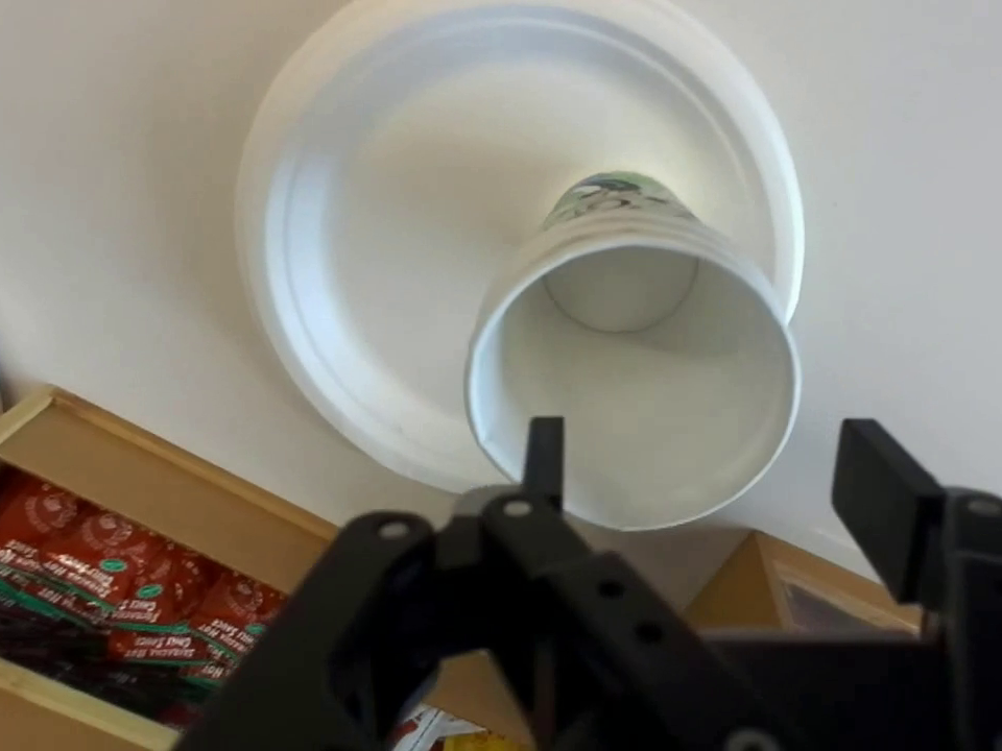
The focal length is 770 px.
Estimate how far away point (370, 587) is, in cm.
10.1
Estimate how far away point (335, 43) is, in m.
0.29
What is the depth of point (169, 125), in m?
0.30
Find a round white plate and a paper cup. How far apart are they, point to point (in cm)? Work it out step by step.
Round white plate: pixel (450, 105), depth ≈ 29.5 cm
Paper cup: pixel (630, 340), depth ≈ 31.4 cm
Difference in the image plane ≈ 11.5 cm
Depth difference = 31.4 − 29.5 = 1.9 cm
Straight-line distance = √(difference in the image plane² + depth difference²) = √(11.5² + 1.9²) = 11.7 cm
